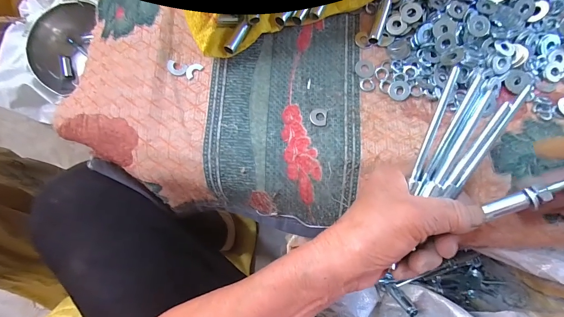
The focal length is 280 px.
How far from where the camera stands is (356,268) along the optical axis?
188 mm

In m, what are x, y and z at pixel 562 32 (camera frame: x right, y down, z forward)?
(0.255, -0.115, 0.256)

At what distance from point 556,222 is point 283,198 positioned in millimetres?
236

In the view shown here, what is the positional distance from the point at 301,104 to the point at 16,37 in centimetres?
55.0

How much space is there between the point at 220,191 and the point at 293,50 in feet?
0.51

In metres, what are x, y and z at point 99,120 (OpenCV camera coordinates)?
(-0.170, -0.035, 0.263)

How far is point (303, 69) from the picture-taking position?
0.27 meters

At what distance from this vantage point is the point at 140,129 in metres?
0.26

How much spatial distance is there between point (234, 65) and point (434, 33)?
18.7 centimetres

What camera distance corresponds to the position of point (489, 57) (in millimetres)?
252

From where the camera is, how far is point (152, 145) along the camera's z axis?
0.833ft

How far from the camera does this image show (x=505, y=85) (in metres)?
0.26

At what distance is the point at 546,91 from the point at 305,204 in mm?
246

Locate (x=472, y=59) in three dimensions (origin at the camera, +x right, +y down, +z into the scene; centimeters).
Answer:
(17.0, -8.8, 25.1)

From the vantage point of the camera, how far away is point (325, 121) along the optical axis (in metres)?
0.26

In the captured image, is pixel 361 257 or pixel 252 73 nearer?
pixel 361 257

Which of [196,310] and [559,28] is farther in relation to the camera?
[559,28]

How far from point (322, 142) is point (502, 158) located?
0.508 ft

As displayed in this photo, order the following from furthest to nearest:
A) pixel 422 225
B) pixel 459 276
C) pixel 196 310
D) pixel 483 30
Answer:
1. pixel 459 276
2. pixel 483 30
3. pixel 196 310
4. pixel 422 225

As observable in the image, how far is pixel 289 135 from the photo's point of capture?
25.5cm

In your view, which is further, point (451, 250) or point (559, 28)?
point (559, 28)

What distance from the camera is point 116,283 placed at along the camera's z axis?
0.851 ft

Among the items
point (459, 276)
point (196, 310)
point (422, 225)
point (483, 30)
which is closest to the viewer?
point (422, 225)
